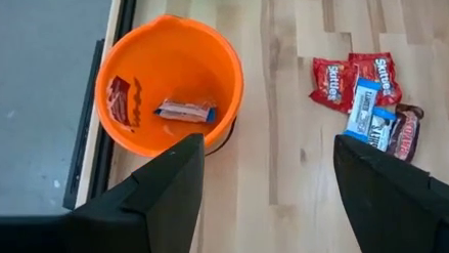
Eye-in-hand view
Give the straight-line distance between the orange pail at (170, 86) and the tool tip. A rough figure will do.
Answer: 0.40 m
